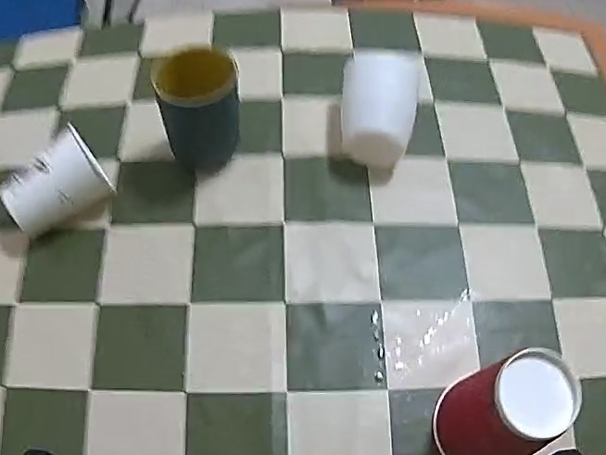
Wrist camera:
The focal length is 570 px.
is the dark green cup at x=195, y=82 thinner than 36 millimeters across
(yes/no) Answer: no
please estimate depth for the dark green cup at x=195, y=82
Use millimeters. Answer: 482 millimeters or so.
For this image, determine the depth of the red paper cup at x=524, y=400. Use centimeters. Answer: Depth: 34.7 centimeters.
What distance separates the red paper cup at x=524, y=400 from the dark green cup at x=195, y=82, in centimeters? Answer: The distance is about 37.7 centimeters.
